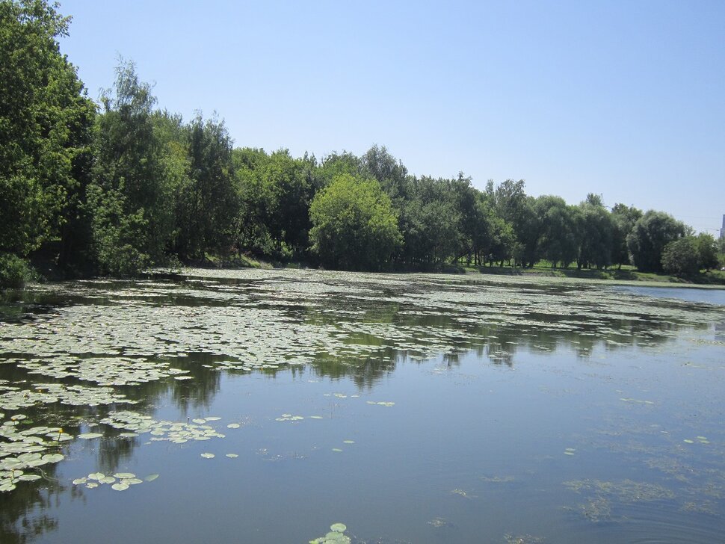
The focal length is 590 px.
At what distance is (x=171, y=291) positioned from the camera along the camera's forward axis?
25344 millimetres

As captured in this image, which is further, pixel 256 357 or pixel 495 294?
pixel 495 294

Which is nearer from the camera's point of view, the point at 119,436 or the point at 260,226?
the point at 119,436

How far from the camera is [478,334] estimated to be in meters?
17.3

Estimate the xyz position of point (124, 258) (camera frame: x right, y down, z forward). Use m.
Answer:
(-11.97, -0.70, 29.91)

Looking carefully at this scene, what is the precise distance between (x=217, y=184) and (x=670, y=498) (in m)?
49.3

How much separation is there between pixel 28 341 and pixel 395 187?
221ft

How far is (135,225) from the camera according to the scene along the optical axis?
31906 mm

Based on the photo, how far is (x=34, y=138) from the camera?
18000mm

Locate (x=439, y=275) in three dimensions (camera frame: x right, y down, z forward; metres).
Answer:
(8.18, 0.36, 63.50)

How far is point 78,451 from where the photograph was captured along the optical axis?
6309 mm

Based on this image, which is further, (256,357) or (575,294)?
(575,294)

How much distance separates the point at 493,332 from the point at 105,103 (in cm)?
2924

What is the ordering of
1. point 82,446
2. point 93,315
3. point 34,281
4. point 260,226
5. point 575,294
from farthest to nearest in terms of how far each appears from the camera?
point 260,226, point 575,294, point 34,281, point 93,315, point 82,446

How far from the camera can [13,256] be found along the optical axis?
69.7ft

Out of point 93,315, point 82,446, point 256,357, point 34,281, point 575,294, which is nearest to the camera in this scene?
point 82,446

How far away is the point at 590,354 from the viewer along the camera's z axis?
15.0 meters

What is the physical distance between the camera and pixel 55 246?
29.3 metres

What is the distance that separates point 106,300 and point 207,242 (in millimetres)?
32028

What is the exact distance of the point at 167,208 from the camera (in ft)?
118

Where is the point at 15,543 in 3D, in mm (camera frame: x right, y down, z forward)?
(-2628, 2056, 4500)

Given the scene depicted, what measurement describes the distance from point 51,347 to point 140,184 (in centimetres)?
2457

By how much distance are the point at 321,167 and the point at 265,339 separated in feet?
223
